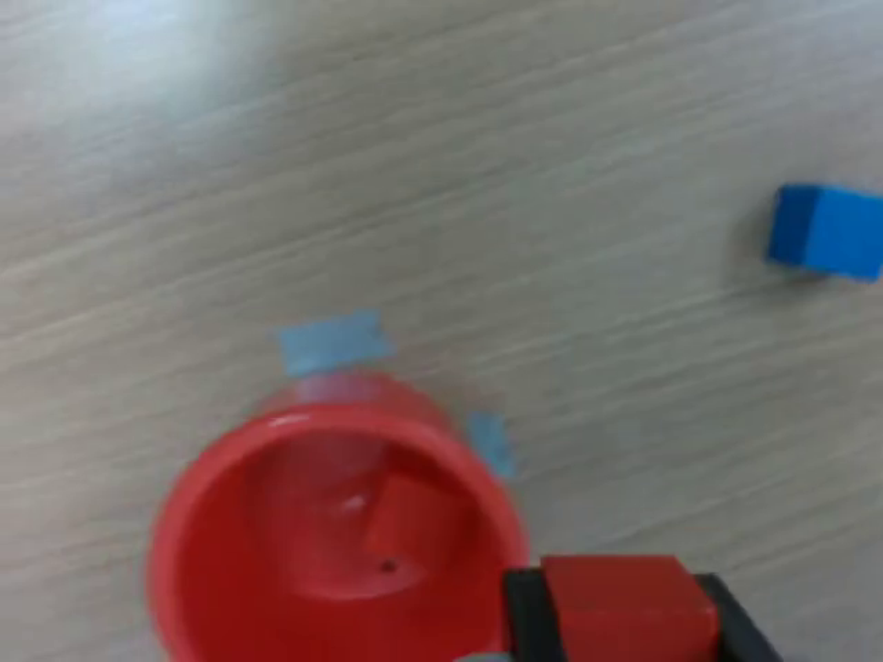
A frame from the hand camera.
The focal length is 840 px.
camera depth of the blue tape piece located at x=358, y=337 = 27.5 centimeters.
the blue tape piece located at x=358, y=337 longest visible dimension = 3.3 centimeters.
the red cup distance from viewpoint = 28.1 centimeters.
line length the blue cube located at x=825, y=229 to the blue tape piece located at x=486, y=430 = 12.2 centimeters.
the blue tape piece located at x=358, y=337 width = 1.6 centimeters.
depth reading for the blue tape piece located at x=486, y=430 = 28.4 centimeters.
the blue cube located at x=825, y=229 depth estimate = 25.1 centimeters.
